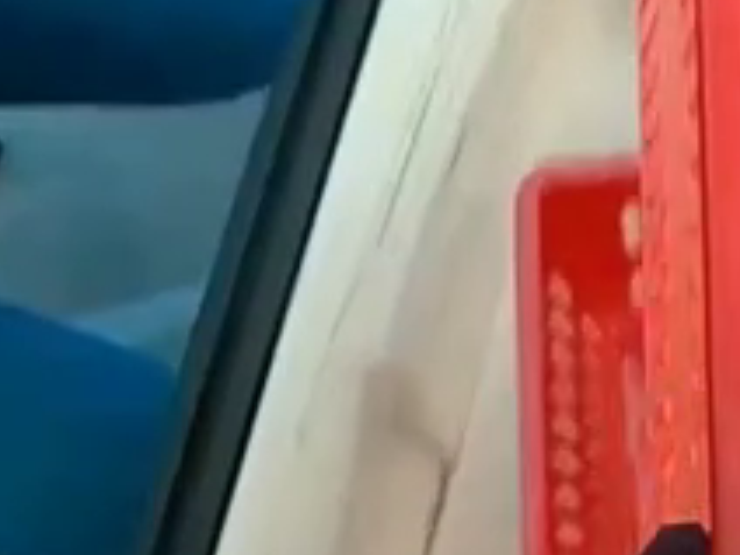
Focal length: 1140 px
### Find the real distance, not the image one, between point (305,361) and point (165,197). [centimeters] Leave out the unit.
81.1

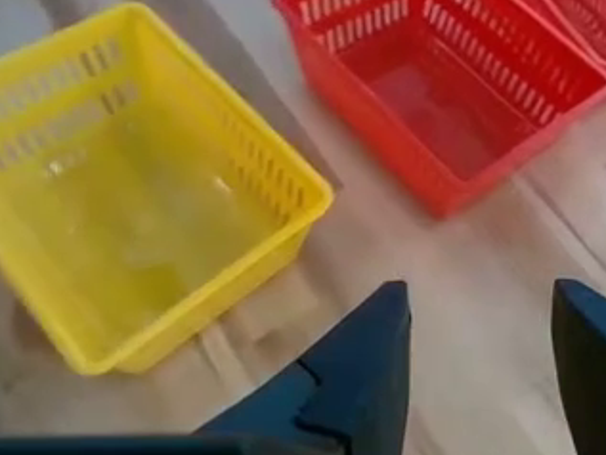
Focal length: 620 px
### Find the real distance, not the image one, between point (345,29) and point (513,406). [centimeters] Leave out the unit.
22.9

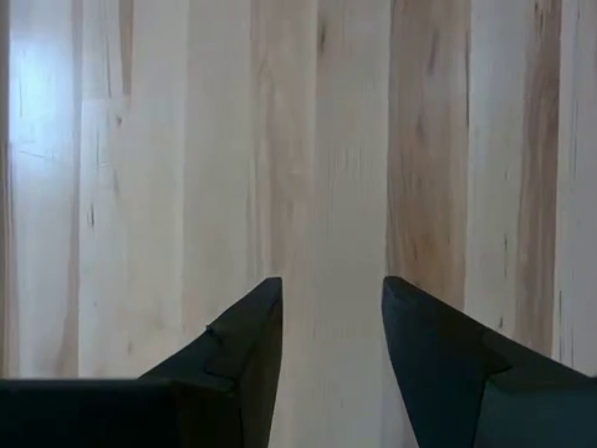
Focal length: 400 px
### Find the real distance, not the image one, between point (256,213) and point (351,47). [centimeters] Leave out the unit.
11.8

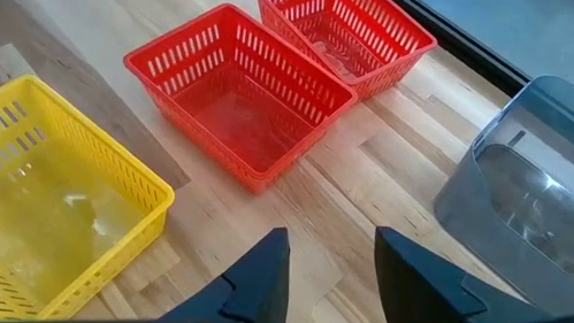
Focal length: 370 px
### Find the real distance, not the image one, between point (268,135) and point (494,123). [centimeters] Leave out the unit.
18.8

